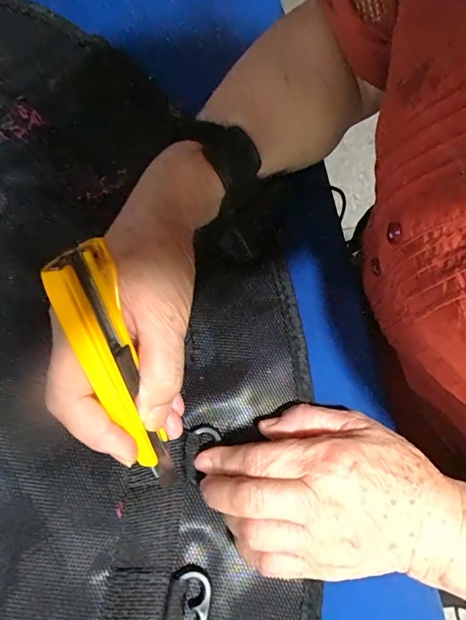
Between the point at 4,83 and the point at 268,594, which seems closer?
the point at 268,594

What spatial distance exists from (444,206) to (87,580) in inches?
11.57

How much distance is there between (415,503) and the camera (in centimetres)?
24.1

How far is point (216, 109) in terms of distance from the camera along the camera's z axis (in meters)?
0.282

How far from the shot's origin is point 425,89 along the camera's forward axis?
0.220m

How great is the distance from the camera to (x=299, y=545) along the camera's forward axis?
233 mm

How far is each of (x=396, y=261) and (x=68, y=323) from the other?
18.2 cm

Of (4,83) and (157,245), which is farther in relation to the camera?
(4,83)

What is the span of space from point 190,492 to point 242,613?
0.077 meters

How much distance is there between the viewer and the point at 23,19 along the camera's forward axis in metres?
0.402

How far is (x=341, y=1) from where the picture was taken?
0.953ft

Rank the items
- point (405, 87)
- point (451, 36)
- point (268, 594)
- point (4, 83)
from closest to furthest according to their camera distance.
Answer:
1. point (451, 36)
2. point (405, 87)
3. point (268, 594)
4. point (4, 83)

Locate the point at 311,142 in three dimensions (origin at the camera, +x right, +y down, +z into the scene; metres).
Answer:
(0.060, -0.128, 0.322)

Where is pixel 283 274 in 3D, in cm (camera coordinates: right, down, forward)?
(3.8, -2.7, 32.4)

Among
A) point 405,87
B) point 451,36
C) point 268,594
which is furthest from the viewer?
point 268,594

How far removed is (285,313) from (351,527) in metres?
0.147

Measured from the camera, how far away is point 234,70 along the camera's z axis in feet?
0.997

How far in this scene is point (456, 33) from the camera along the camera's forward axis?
0.210 meters

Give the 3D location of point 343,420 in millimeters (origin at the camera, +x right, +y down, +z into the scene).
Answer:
(72, 72, 274)

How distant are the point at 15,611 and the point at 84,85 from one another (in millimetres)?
442

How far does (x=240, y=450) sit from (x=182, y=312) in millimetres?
93

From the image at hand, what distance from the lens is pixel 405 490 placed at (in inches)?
9.55

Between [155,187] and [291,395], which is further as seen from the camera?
[291,395]
